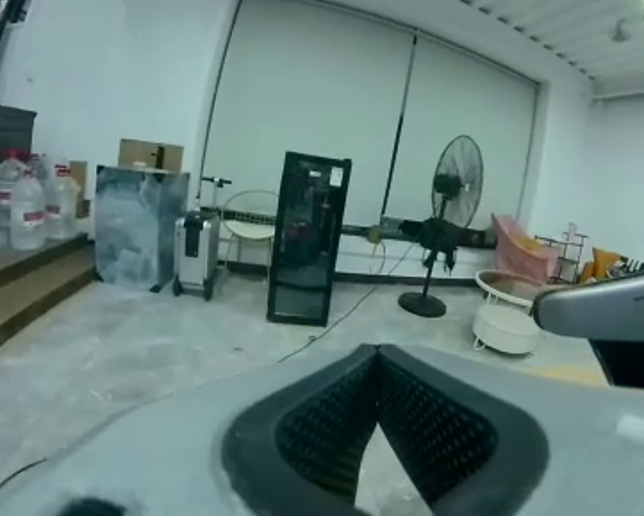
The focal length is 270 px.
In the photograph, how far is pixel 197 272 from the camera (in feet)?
6.03

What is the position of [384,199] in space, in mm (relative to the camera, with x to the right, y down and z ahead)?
(627, -595, 2622)

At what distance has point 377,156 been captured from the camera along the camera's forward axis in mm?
2467

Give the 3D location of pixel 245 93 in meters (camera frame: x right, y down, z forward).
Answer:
(-0.753, -1.456, 2.173)

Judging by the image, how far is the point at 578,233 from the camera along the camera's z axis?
2638 mm

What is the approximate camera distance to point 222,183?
6.886ft

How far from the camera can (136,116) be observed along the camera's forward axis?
6.432ft

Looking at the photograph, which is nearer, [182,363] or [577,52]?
[182,363]

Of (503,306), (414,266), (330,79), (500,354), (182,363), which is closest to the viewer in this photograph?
(182,363)

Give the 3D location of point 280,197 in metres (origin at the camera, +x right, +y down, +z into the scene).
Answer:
(-0.242, -0.345, 1.535)

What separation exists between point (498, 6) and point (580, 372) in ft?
10.23

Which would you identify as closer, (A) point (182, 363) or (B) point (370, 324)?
(A) point (182, 363)

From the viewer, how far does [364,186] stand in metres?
2.56

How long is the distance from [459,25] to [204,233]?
2945 mm

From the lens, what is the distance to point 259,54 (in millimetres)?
2059

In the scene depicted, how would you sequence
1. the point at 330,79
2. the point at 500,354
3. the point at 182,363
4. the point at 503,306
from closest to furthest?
the point at 182,363, the point at 500,354, the point at 503,306, the point at 330,79

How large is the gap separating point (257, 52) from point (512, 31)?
2.76 metres

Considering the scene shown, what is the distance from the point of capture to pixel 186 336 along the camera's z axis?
58.73 inches

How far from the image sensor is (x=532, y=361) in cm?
145.1

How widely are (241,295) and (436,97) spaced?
2.63 m

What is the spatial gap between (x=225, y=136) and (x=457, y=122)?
237.1 cm

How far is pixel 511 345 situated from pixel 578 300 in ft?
6.04

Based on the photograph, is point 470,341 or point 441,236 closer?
point 470,341
